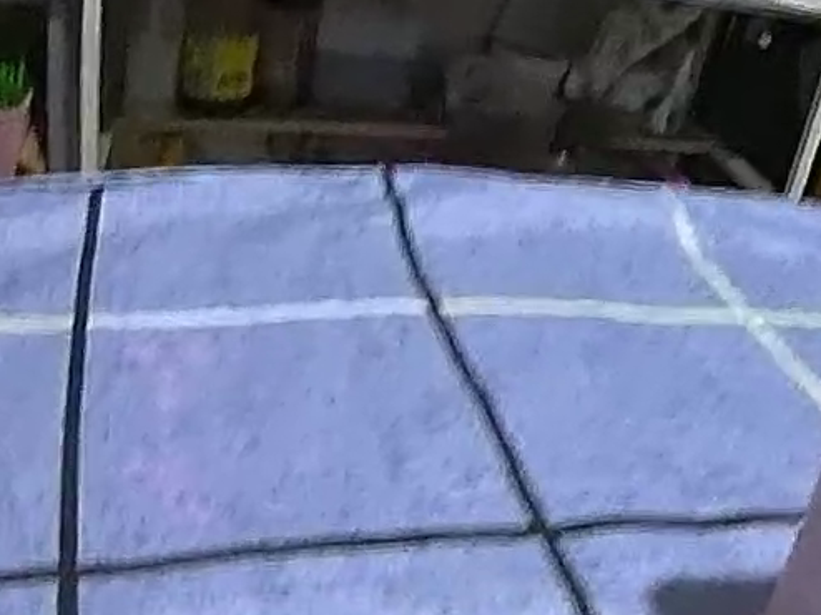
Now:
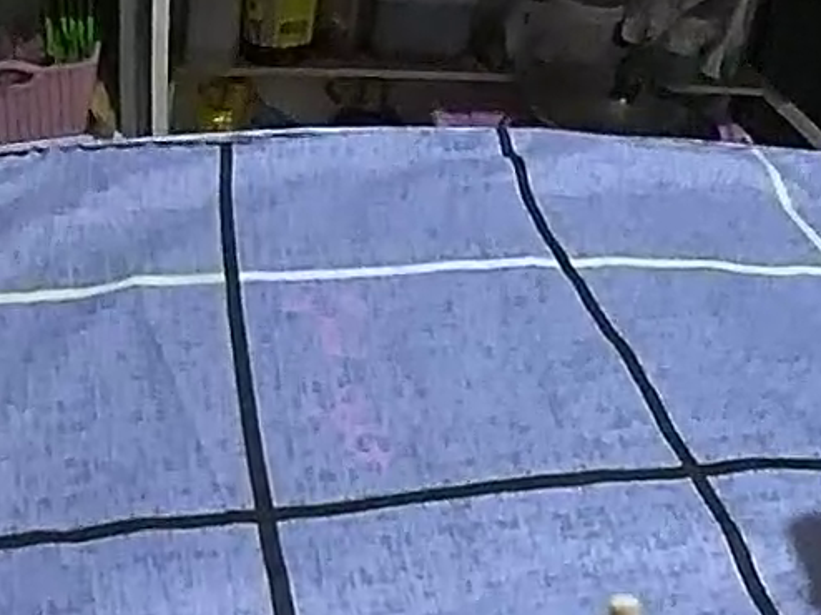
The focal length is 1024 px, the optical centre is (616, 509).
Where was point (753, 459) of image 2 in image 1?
[615, 519]
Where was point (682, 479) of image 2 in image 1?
[529, 539]
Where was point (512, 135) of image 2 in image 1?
[397, 174]
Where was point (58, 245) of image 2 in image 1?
out of view
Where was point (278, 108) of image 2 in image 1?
[217, 164]
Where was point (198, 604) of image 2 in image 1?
out of view
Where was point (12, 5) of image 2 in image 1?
out of view
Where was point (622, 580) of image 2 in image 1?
out of view
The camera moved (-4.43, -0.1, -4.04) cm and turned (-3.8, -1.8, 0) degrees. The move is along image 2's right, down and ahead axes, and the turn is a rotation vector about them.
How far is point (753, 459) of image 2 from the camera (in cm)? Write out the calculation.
Match in image 1: (615, 519)
Lens distortion: small
With the camera's turn undone = (615, 519) rotated by (3.8, 1.8, 0) degrees = (647, 451)
Disparity in x = 647 - 753 = -106 px
Pixels from centre = 647 - 616 = 31 px
Depth = (focal length * move right - pixels from centre * move ahead) / disparity = (1024 * (-4.43) - 31 * (-4.04)) / (-106) = (-4536.32 - (-125.24)) / (-106) = -4411.08 / (-106) = 41.6 cm
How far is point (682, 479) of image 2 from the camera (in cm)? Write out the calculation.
Match in image 1: (529, 539)
Lens distortion: small
With the camera's turn undone = (529, 539) rotated by (3.8, 1.8, 0) degrees = (561, 471)
Disparity in x = 561 - 682 = -121 px
Pixels from centre = 561 - 616 = -55 px
Depth = (focal length * move right - pixels from centre * move ahead) / disparity = (1024 * (-4.43) - (-55) * (-4.04)) / (-121) = (-4536.32 - 222.2) / (-121) = -4758.52 / (-121) = 39.3 cm
